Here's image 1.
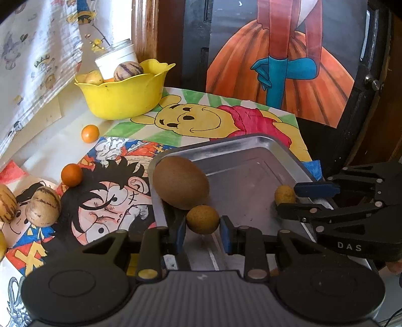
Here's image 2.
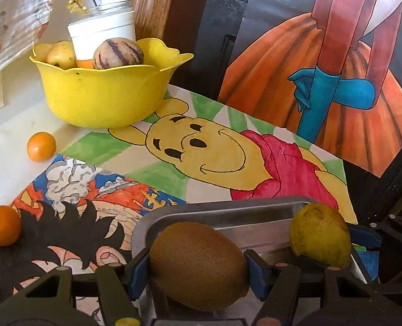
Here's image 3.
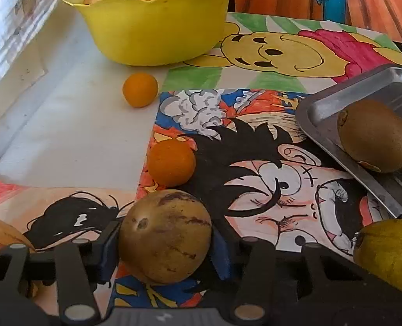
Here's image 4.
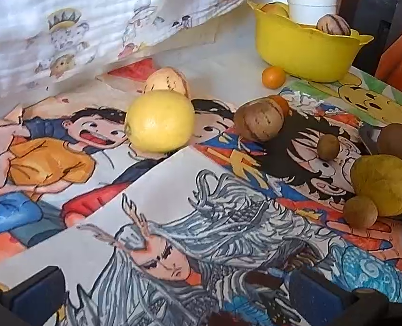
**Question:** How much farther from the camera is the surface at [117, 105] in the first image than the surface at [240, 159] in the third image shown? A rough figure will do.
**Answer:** 0.08 m

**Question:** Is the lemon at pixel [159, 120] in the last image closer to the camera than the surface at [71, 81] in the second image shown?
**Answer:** No

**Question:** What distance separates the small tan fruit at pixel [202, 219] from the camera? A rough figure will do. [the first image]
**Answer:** 0.14 m

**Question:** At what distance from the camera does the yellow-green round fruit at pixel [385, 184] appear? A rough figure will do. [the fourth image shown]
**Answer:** 0.26 m

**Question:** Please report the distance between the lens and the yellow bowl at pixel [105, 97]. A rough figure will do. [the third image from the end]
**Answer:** 0.24 m

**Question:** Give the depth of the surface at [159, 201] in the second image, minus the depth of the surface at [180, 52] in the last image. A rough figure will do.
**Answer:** -0.28 m

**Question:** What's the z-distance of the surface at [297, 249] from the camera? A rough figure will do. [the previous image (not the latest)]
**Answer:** 0.16 m

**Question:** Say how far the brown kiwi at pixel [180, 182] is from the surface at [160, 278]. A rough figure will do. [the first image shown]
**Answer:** 0.13 m

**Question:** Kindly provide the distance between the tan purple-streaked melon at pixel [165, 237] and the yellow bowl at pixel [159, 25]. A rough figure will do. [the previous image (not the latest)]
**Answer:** 0.22 m

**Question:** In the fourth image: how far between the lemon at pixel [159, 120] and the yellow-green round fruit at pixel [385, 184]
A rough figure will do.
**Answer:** 0.19 m

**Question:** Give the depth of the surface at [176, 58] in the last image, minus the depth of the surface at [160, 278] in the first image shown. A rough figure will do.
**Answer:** 0.44 m

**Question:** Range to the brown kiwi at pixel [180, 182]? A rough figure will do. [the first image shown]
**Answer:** 0.18 m

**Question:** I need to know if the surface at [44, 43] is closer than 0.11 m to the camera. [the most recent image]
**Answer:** No

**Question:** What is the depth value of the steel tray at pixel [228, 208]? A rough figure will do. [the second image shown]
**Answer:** 0.21 m

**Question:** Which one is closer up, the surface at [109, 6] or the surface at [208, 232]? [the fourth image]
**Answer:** The surface at [208, 232]

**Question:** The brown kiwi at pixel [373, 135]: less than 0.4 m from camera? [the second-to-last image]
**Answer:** Yes

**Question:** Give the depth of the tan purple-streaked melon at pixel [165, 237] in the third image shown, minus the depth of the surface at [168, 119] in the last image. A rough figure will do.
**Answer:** -0.16 m

